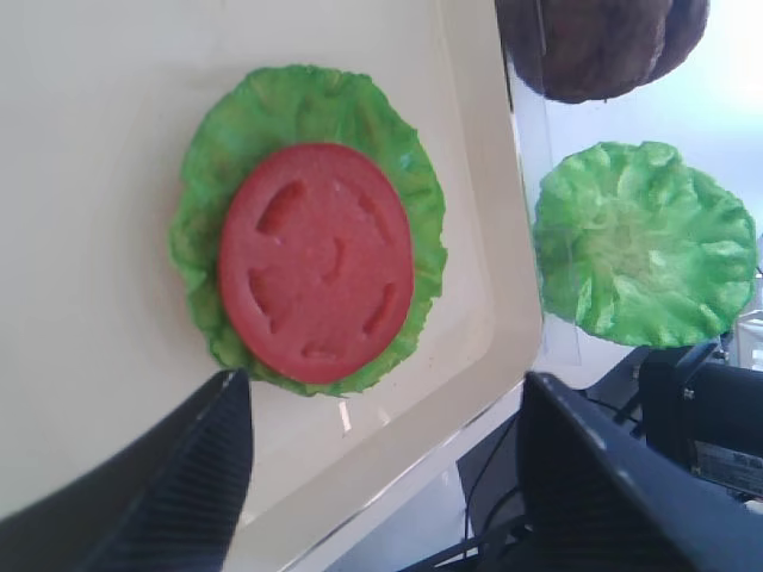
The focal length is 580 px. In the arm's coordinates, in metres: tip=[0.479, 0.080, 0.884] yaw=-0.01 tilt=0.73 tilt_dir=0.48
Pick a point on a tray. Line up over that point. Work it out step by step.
Tray: pixel (110, 88)
Where the gripper would land: (214, 334)
Error right in the image ≈ -0.025 m
Error up in the image ≈ 0.079 m
Image right, in the arm's axes = (cos(yaw), sin(yaw)) = (cos(-0.01), sin(-0.01)) = (1.000, -0.010)
Image up, in the arm's axes = (-sin(yaw), cos(yaw)) = (0.010, 1.000)
Move = error right · image right + error up · image up = -0.025 · (1.000, -0.010) + 0.079 · (0.010, 1.000) = (-0.024, 0.079) m
New position = tip + move = (0.479, 0.080) + (-0.024, 0.079) = (0.455, 0.159) m
Distance to move = √((-0.024)² + 0.079²) = 0.083 m
Already lined up (within 0.02 m)? 0.083 ≥ 0.02, so no
